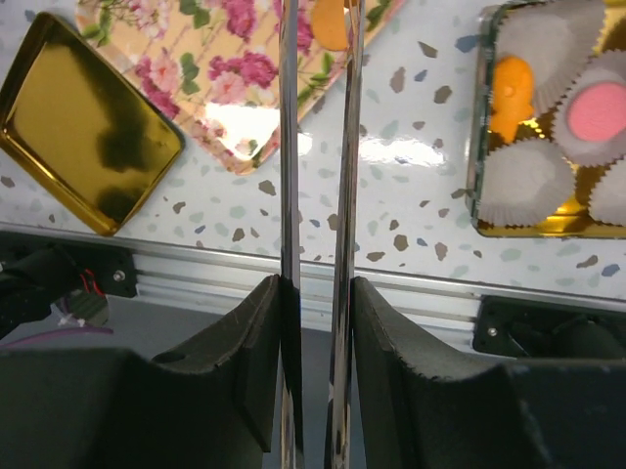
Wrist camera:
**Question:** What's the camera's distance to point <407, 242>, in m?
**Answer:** about 0.391 metres

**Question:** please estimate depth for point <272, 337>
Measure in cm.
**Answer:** about 8.8 centimetres

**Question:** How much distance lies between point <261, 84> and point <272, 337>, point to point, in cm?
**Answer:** about 30.9 centimetres

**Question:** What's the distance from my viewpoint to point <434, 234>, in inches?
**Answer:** about 15.0 inches

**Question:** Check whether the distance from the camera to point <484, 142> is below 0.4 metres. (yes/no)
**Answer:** yes

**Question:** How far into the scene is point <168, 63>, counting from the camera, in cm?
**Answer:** about 35.5 centimetres

